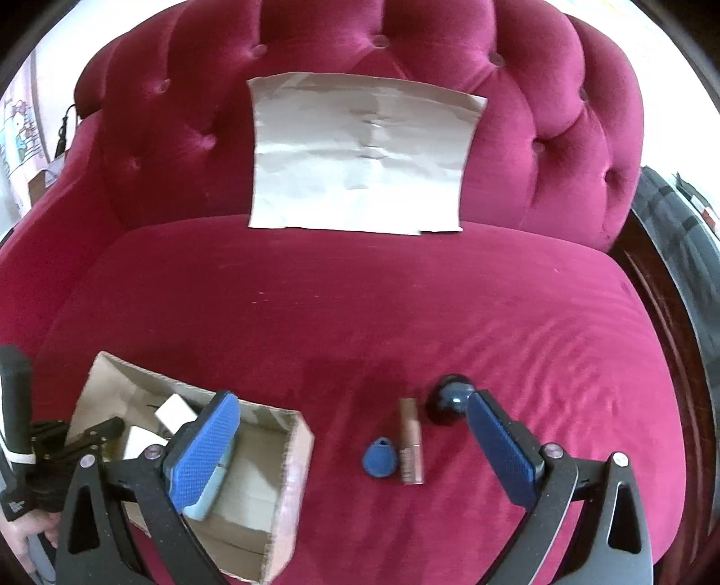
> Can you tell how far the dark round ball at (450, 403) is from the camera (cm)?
19.5
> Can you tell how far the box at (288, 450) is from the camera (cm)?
14.3
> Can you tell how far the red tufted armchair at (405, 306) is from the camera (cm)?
29.0
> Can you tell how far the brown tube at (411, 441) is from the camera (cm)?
19.7
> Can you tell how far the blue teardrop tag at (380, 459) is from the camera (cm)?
19.9
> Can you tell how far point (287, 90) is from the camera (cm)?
26.5
